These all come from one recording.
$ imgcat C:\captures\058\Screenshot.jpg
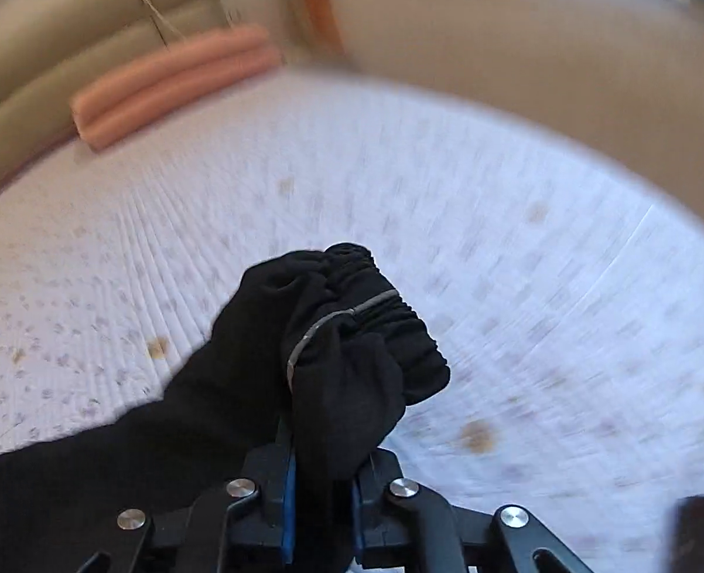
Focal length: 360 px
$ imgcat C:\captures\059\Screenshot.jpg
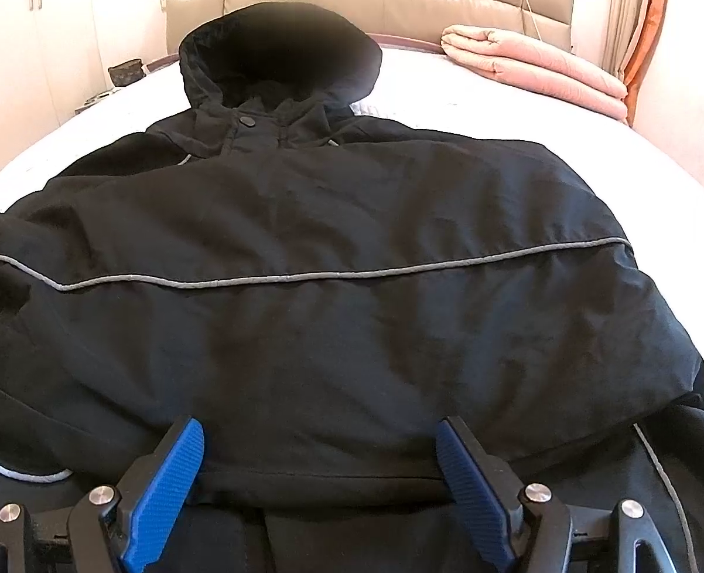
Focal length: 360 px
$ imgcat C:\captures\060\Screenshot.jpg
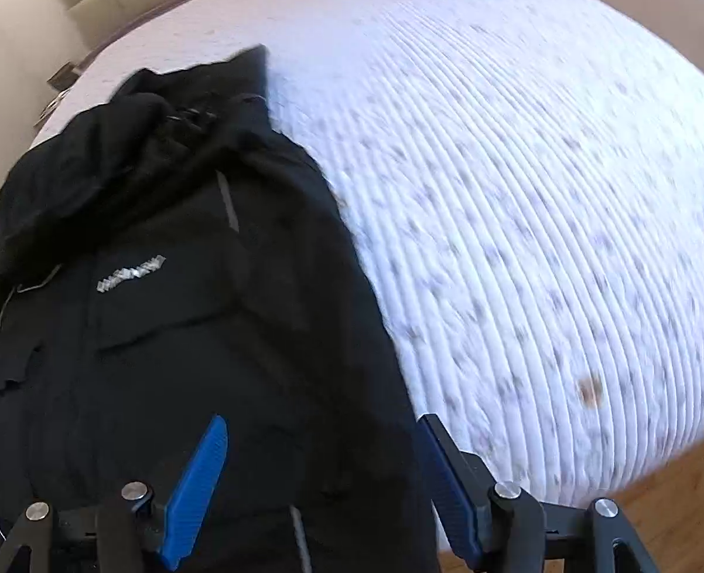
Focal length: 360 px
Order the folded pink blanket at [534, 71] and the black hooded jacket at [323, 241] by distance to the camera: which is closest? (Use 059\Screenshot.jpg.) black hooded jacket
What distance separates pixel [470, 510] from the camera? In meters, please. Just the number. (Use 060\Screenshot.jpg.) 0.067
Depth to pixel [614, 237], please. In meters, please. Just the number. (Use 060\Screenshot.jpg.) 0.249
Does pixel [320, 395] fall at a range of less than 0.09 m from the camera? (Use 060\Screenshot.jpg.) no
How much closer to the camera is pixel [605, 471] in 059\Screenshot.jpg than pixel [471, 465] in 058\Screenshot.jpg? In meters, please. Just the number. 0.085
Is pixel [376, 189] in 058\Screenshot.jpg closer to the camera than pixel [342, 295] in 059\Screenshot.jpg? no
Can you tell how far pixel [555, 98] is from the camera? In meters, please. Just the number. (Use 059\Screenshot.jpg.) 0.935
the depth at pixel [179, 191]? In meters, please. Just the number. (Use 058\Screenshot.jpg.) 0.464
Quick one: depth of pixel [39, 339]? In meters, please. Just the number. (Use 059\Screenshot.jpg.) 0.106
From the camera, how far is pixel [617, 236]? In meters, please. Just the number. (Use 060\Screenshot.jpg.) 0.250
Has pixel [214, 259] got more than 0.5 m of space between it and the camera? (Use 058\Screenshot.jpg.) no
